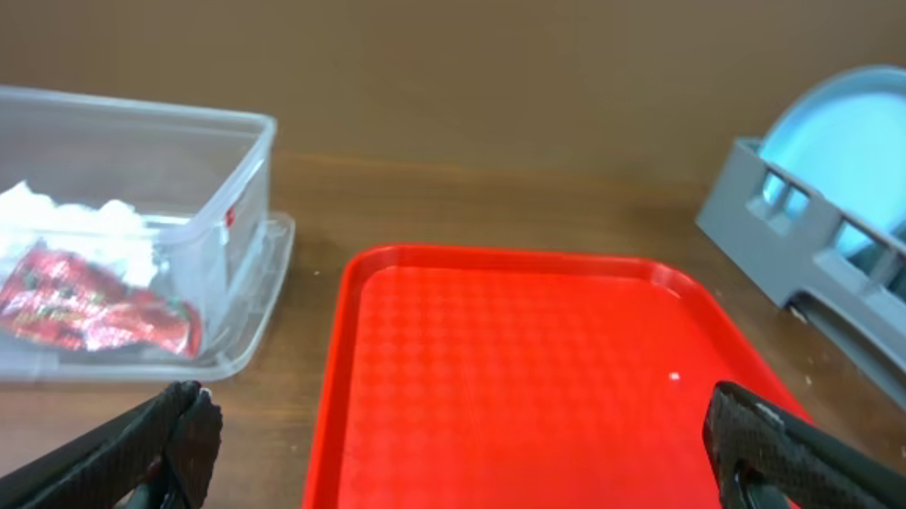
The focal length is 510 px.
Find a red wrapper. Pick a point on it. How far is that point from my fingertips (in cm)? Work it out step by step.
Where the fingertips would meet: pixel (459, 408), depth ~ 9.5 cm
Red wrapper: pixel (94, 308), depth ~ 28.4 cm
Forward = object depth - fingertip depth = 28.4 - 9.5 = 18.9 cm
Right of the fingertips ~ -20.7 cm
Down from the fingertips ~ 1.2 cm
Distance = sqrt(forward**2 + right**2 + down**2) = sqrt(18.9**2 + (-20.7)**2 + 1.2**2) = 28.1 cm
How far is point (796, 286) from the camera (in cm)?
44.4
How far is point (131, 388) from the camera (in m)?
0.288
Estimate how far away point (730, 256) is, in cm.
52.8
